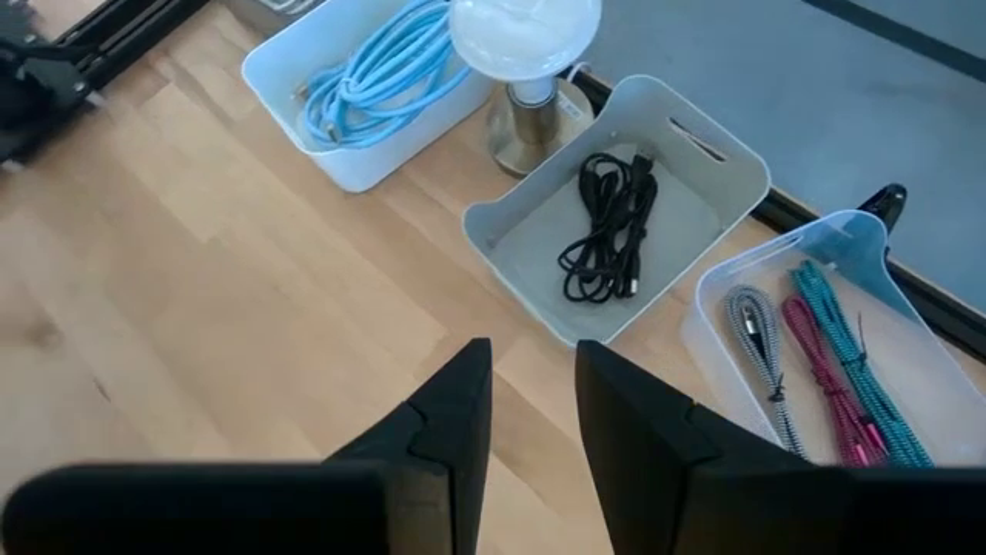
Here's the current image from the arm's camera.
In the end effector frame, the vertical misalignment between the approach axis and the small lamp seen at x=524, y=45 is 8.0 cm up.
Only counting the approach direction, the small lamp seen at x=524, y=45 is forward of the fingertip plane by 23.8 cm.
